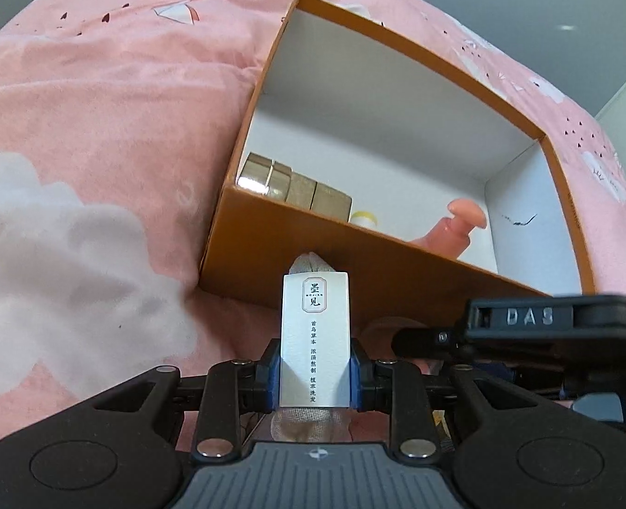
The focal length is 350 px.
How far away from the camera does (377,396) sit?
0.099 metres

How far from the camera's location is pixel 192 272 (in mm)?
165

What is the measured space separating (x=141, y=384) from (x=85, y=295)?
5.9 centimetres

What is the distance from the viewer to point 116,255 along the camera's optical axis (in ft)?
0.422

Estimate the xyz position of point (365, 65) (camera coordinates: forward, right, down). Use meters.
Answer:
(0.274, 0.046, -0.169)

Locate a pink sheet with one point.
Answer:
[98,107]

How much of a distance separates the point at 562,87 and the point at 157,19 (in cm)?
253.0

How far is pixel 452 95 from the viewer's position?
28.8 cm

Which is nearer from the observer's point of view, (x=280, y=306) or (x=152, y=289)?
(x=152, y=289)

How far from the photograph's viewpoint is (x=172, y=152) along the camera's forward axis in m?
0.169

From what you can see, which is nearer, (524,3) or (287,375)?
(287,375)

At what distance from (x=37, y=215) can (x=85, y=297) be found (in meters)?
0.040

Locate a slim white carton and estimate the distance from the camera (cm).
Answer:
[314,335], 13.1 cm

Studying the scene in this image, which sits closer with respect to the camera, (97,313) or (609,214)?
(97,313)

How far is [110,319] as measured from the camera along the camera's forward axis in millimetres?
123

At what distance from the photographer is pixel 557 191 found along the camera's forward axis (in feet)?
0.910

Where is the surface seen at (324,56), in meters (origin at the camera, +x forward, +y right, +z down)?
(0.269, 0.009, -0.175)

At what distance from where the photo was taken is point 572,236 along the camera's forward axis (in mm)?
253

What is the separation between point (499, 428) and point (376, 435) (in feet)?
0.484

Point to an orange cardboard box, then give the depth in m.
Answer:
(330, 257), 0.165 m
